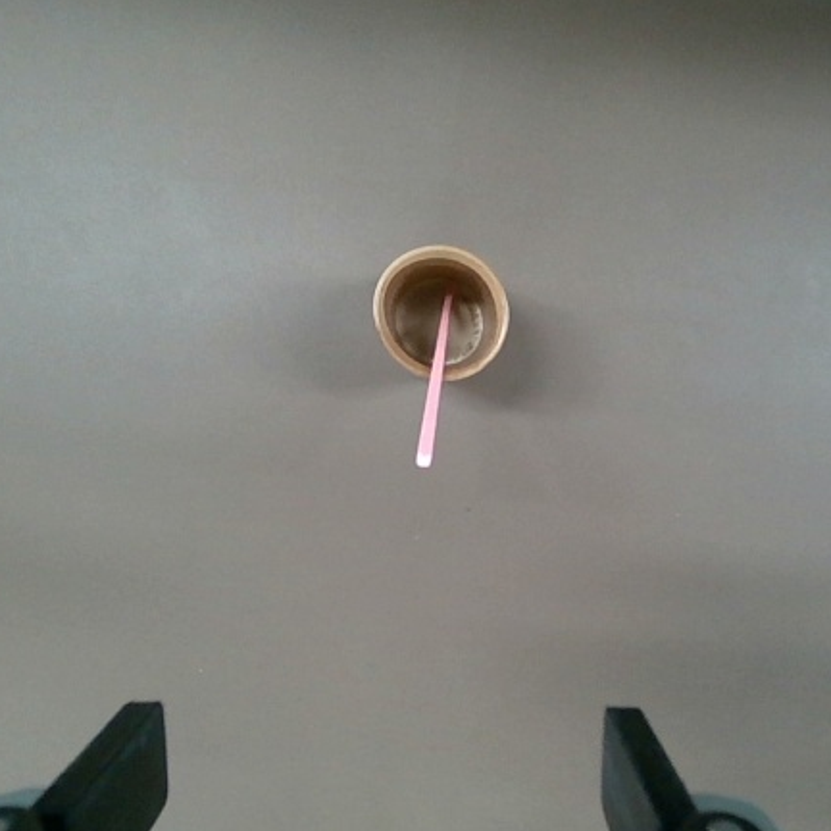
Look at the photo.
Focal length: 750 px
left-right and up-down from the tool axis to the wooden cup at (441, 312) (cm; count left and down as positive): (-1.5, -11.9)
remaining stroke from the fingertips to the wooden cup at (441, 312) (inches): 16.5
